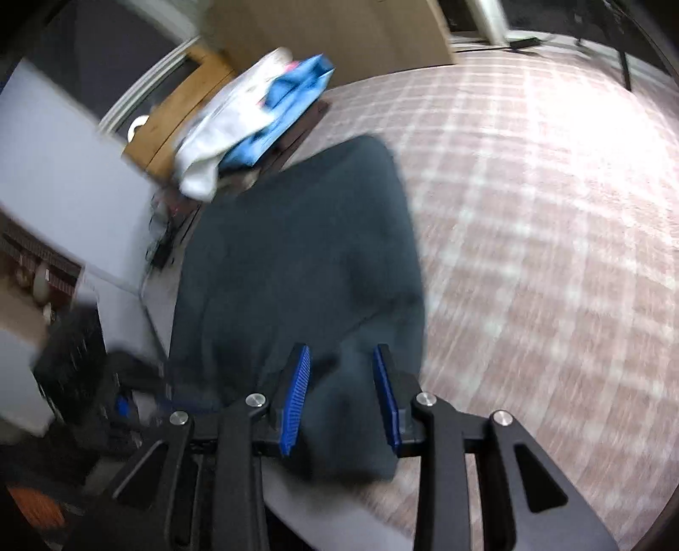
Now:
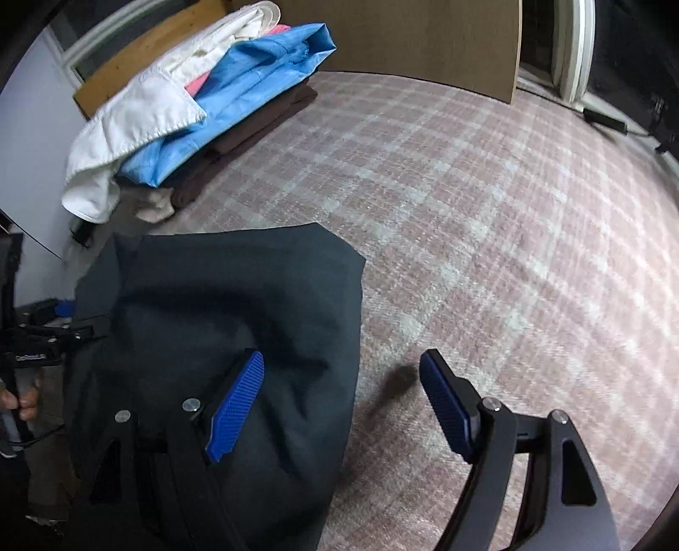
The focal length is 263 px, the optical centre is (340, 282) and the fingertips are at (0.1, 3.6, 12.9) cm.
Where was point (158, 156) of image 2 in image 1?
[250, 147]
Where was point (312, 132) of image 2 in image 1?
[338, 124]
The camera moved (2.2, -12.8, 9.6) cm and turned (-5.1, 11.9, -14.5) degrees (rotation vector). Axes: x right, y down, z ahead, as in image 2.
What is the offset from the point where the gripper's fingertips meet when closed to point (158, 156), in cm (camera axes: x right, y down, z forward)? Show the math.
Same point in image 1: (250, 147)
Lens distortion: too large to triangulate
Estimated depth ~ 15.2 cm
Right of the camera ~ -14.4 cm
Down from the camera ~ -10.0 cm
Offset = (right, down, depth) - fingertips = (-14.4, -10.0, 15.2) - (0.1, 3.6, 12.9) = (-14.5, -13.6, 2.3) cm
Between the fingers? no
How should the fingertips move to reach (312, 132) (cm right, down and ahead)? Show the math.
Same point in image 1: (338, 124)
Lens distortion: too large to triangulate
Estimated depth ~ 23.9 cm
Right of the camera ~ -3.0 cm
Down from the camera ~ -15.7 cm
Offset = (right, down, depth) - fingertips = (-3.0, -15.7, 23.9) - (0.1, 3.6, 12.9) = (-3.1, -19.3, 11.0) cm
Between the fingers? no
